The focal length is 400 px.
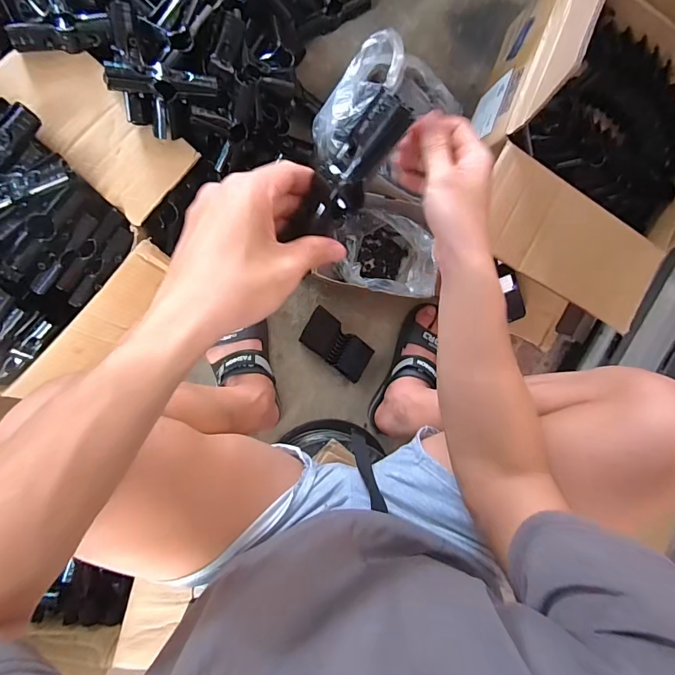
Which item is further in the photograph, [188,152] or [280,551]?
[188,152]

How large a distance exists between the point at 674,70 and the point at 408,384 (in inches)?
25.17

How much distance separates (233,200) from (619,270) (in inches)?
22.30

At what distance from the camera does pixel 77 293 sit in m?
0.56

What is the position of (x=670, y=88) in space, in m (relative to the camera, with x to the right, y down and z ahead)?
(0.510, -0.381, 0.622)

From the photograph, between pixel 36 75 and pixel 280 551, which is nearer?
pixel 280 551

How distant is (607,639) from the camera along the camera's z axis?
23.1 centimetres

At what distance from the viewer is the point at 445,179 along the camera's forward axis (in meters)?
0.35

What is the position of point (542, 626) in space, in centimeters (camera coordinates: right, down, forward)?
(12.8, 18.0, 25.5)

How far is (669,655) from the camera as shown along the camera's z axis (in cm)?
21.3

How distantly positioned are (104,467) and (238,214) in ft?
0.56

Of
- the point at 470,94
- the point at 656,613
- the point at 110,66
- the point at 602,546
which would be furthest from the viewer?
the point at 470,94

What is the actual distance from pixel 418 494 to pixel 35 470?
1.315 feet

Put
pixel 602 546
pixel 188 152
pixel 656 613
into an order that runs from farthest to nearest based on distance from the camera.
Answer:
pixel 188 152 → pixel 602 546 → pixel 656 613

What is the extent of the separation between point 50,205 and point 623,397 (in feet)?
2.29

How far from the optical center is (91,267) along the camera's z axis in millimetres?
551

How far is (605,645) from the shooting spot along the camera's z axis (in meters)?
0.23

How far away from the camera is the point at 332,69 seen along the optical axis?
69.9 cm

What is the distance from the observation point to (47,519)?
21.9cm

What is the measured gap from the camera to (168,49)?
20.23 inches

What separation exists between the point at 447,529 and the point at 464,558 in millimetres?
33

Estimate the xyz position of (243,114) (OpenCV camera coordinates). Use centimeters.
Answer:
(-12.8, -30.3, 54.0)

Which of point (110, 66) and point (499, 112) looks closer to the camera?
point (110, 66)
